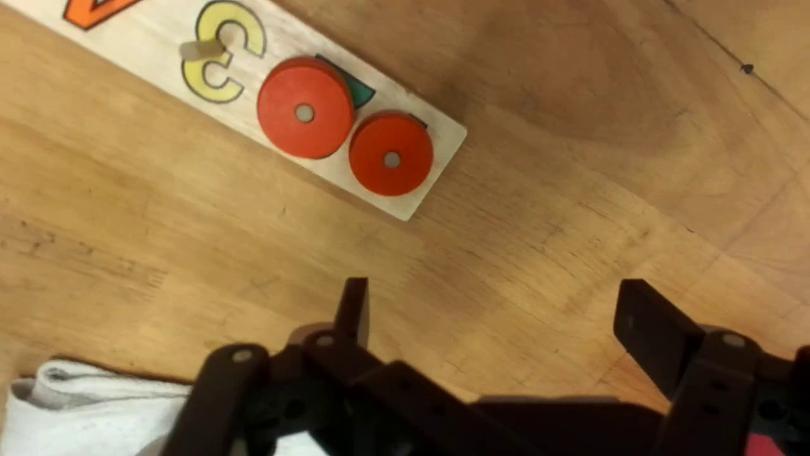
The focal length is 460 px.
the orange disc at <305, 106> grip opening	3.7 cm
